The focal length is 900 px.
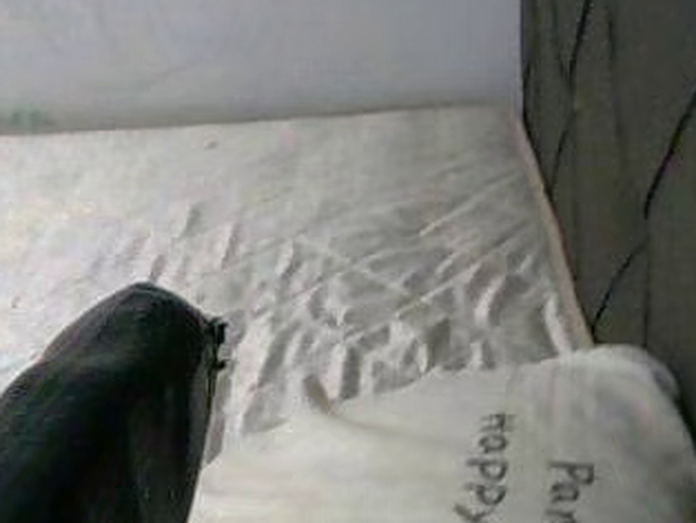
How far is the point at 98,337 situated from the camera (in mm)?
82

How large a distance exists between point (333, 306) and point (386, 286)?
0.189 ft

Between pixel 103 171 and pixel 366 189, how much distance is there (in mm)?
357

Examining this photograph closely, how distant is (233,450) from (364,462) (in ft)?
0.424

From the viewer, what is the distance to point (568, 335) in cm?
77.4

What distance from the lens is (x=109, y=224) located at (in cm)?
105.0

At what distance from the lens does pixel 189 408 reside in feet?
0.303

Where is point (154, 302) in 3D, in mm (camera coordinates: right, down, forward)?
(-18, 4, 89)

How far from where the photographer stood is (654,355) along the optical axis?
1.815 feet

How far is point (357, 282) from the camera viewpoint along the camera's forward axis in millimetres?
889

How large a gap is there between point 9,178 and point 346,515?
2.963 ft

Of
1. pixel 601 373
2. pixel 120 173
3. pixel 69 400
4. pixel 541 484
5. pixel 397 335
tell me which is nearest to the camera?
pixel 69 400

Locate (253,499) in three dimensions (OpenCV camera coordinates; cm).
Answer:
(-4.9, 12.6, 47.4)

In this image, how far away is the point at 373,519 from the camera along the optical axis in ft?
1.364

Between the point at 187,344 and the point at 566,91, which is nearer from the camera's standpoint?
the point at 187,344

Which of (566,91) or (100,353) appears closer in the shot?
(100,353)

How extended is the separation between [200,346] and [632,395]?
42.8 cm

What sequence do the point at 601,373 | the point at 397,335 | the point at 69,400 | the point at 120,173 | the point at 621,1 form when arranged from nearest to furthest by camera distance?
the point at 69,400 → the point at 601,373 → the point at 621,1 → the point at 397,335 → the point at 120,173

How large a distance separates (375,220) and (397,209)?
34 millimetres

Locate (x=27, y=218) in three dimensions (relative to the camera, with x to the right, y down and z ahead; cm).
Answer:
(-36.9, -4.8, 108.4)

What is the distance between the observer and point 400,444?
1.537 ft

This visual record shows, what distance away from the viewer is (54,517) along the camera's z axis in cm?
6.4

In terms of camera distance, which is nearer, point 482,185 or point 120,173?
point 482,185
